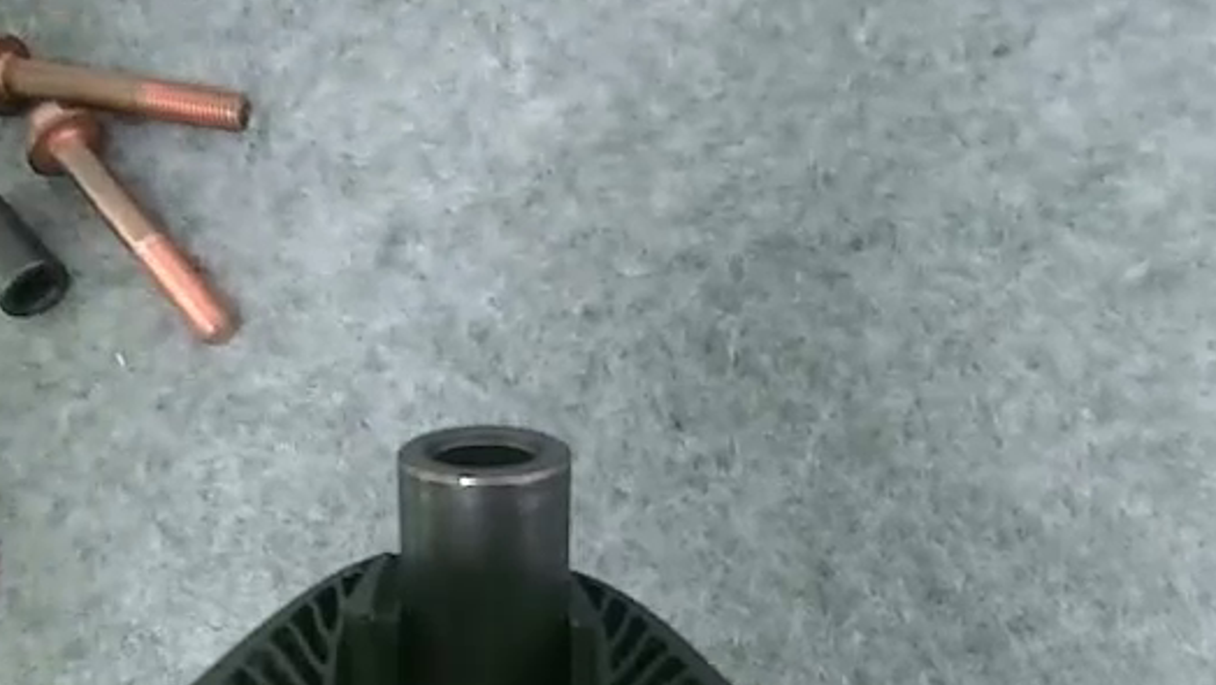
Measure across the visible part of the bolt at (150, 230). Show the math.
True span ≈ 7.2 cm
Edges: (33, 110), (236, 318)
Span in the image = √((236 − 33)² + (318 − 110)²) = 291 px
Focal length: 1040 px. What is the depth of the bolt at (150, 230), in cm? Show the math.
Depth = focal length × true span ÷ span in the image = 1040 × 7.2 ÷ 291 = 25.7 cm
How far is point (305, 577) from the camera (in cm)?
24.3
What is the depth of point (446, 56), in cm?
26.4
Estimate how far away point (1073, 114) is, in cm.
23.5
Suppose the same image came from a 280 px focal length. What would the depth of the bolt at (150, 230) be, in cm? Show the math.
Depth = focal length × true span ÷ span in the image = 280 × 7.2 ÷ 291 = 6.9 cm
